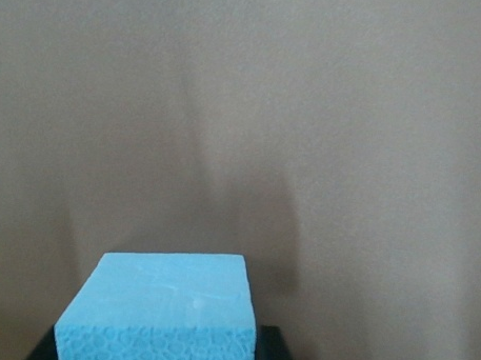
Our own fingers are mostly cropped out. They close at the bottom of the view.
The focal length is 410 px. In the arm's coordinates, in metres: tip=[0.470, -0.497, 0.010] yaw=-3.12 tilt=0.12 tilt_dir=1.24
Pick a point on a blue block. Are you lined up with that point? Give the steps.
Blue block: pixel (156, 356)
Where the gripper would land: (165, 356)
Offset right in the image ≈ 0.003 m
Offset up in the image ≈ 0.028 m
Image right, in the arm's axes = (cos(yaw), sin(yaw)) = (cos(-3.12), sin(-3.12)) = (-1.000, -0.022)
Image up, in the arm's axes = (-sin(yaw), cos(yaw)) = (0.022, -1.000)
Move = offset right · image right + offset up · image up = 0.003 · (-1.000, -0.022) + 0.028 · (0.022, -1.000) = (-0.002, -0.028) m
Target = tip + move = (0.470, -0.497) + (-0.002, -0.028) = (0.468, -0.525) m
Length of the move = √((-0.002)² + (-0.028)²) = 0.028 m
Lined up (within 0.02 m)? 0.028 ≥ 0.02, so no
